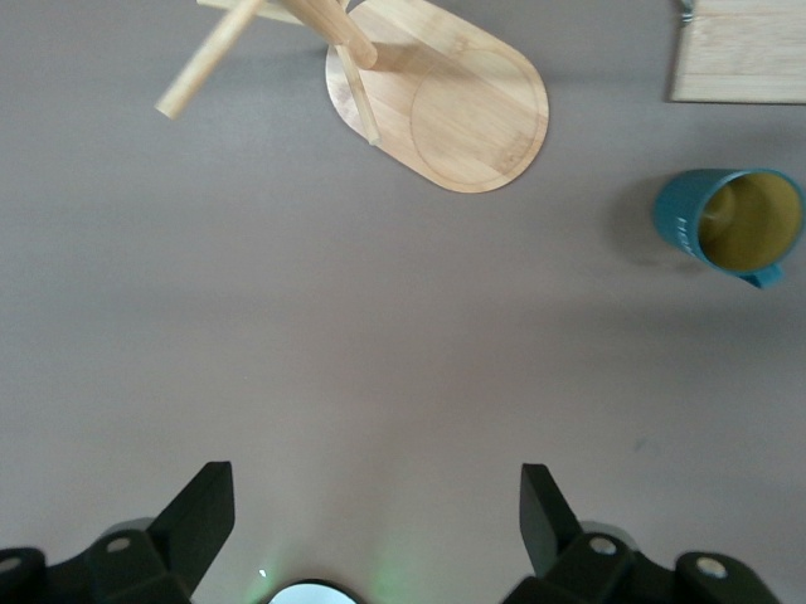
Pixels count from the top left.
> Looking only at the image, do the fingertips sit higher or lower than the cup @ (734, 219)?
lower
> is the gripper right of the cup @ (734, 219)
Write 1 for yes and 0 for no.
0
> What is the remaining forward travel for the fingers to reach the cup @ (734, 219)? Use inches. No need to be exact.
12
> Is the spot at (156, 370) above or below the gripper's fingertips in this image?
above
